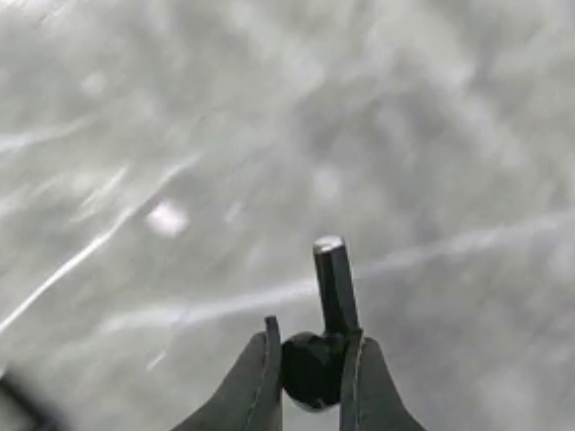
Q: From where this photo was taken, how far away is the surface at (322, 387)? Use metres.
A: 0.142
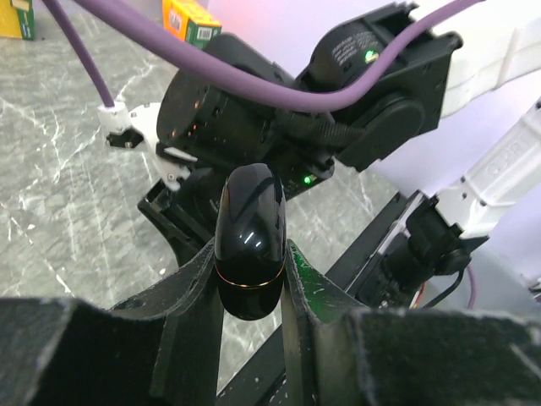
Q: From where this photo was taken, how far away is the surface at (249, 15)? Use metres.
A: 0.810
